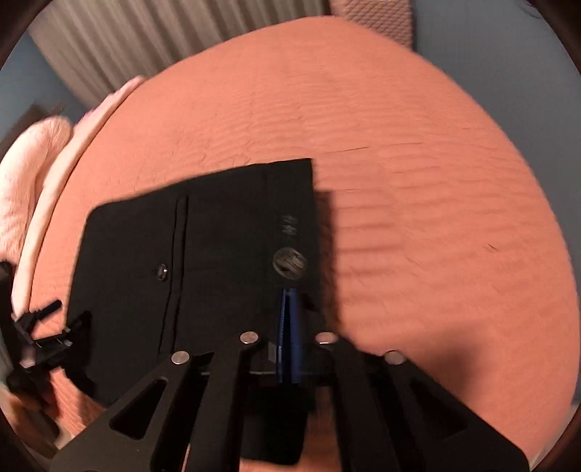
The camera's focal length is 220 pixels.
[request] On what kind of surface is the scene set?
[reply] The scene is set on a soft-looking, pinkish-orange textured surface.
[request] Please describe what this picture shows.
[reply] The picture shows a dark, folded piece of fabric, apparently a garment, lying on a pinkish-orange textured surface, with black gripper parts in the foreground and another dark mechanical part at the left edge.
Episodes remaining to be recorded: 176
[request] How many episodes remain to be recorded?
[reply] There are 176 episodes remaining to be recorded.
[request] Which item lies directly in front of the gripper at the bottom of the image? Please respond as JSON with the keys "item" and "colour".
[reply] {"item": "folded fabric, apparently a garment", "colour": "black"}
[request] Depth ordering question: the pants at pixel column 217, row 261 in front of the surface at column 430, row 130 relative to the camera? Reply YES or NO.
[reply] YES
